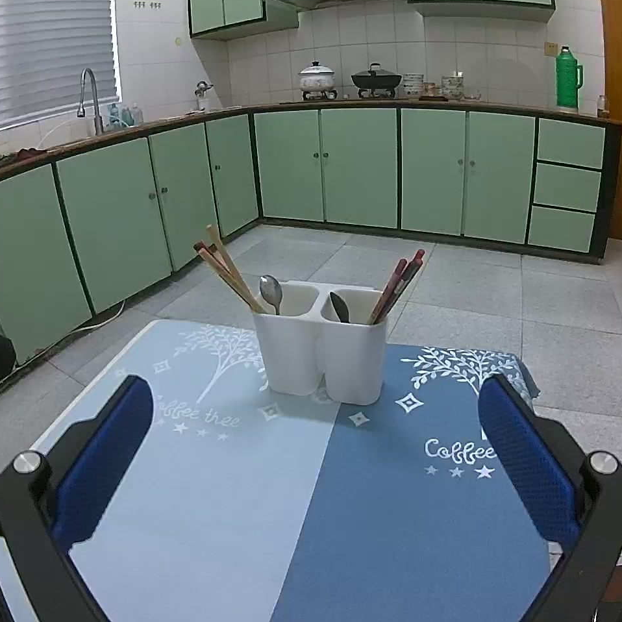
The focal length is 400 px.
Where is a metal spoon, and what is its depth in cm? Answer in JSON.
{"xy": [269, 286], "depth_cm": 47.5}
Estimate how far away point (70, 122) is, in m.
1.75
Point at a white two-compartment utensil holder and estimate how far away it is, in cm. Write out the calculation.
Position in the image: (306, 341)
Opposite edges: (258, 336), (384, 348)
Span in pixels = sqrt((384 - 258)^2 + (348 - 336)^2) = 127 px
Physical span ≈ 14.3 cm
Depth = focal length * physical span / span in pixels = 400 * 14.3 / 127 = 45.0 cm
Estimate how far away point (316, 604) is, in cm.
23.7
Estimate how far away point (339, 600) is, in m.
0.24
